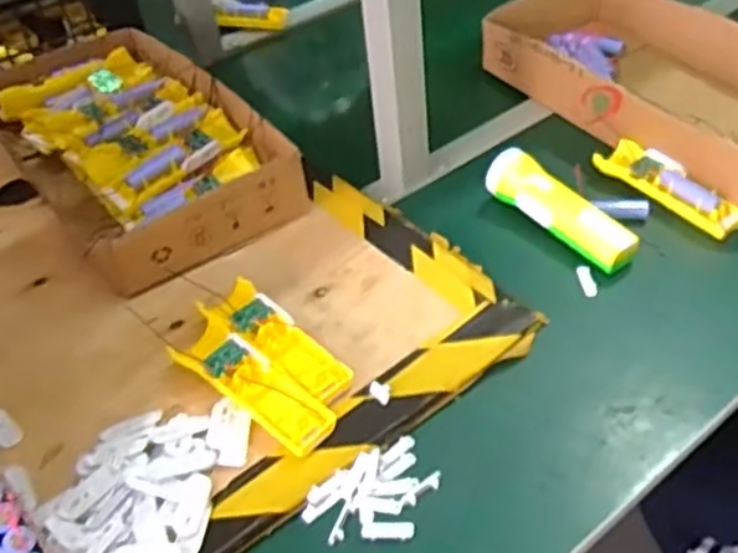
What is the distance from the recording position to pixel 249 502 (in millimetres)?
580

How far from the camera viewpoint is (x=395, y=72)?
0.761 metres

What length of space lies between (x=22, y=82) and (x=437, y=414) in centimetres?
68.4

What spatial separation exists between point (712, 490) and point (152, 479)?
622 mm

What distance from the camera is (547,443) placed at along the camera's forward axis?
1.994ft

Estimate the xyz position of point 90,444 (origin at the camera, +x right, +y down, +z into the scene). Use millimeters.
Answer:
(-226, 136, 634)

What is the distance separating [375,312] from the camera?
0.711 m

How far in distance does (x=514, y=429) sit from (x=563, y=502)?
0.073 meters

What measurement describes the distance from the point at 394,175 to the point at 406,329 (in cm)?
21.3

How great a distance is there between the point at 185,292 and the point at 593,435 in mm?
394

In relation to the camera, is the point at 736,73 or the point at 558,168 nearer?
the point at 558,168

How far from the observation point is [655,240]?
763 millimetres

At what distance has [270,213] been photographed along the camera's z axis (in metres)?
0.792

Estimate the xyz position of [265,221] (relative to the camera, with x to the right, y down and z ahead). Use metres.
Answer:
(-0.104, -0.055, 0.792)

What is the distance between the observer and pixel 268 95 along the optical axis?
1.472 meters

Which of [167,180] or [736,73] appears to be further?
[736,73]

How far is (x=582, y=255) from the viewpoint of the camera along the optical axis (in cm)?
73.9

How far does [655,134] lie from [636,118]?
27 millimetres

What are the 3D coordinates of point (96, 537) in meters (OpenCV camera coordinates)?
(-0.192, 0.184, 0.550)

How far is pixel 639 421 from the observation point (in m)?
0.617

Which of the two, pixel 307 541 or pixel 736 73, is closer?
pixel 307 541

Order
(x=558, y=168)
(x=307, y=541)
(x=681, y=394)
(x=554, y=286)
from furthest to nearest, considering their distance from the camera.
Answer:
1. (x=558, y=168)
2. (x=554, y=286)
3. (x=681, y=394)
4. (x=307, y=541)

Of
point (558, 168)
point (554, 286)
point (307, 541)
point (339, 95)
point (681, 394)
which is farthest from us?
point (339, 95)
